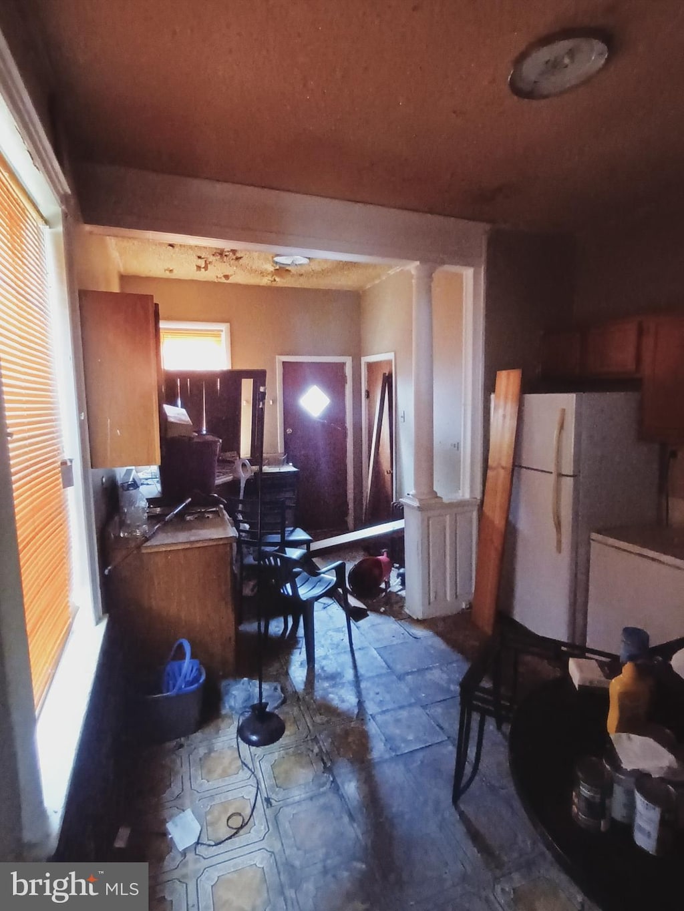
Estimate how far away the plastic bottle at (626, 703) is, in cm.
115.2
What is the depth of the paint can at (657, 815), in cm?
91.9
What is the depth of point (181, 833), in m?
1.64
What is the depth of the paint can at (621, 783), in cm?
98.3
